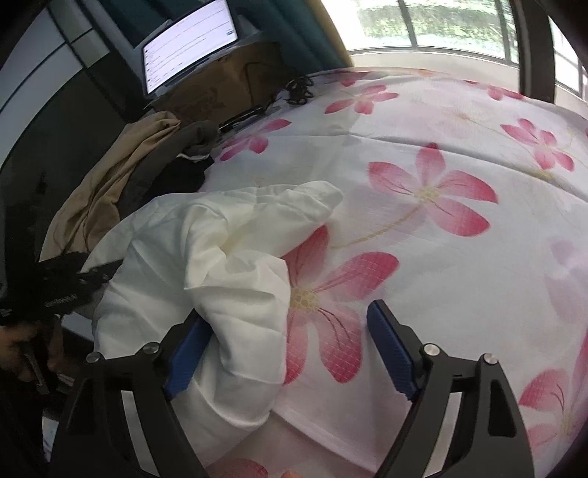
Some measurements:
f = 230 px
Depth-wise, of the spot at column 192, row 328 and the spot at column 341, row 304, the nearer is the spot at column 192, row 328.
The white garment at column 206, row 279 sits 0.10 m from the camera.
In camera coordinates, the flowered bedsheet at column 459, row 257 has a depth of 0.11 m.
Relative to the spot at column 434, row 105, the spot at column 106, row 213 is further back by 0.03 m.
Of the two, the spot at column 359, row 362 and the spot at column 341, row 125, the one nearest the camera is the spot at column 359, row 362.
